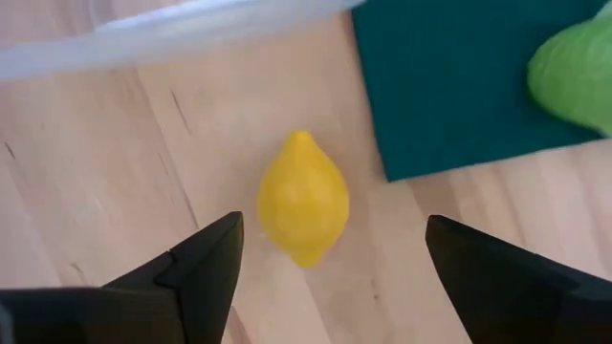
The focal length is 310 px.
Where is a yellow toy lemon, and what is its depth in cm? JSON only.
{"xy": [302, 197], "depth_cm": 13.6}
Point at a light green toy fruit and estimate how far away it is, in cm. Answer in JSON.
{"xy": [570, 63], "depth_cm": 13.8}
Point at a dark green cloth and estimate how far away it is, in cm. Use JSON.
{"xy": [447, 49], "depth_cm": 15.9}
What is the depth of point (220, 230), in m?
0.088
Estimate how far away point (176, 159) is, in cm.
17.3
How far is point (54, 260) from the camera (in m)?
0.183
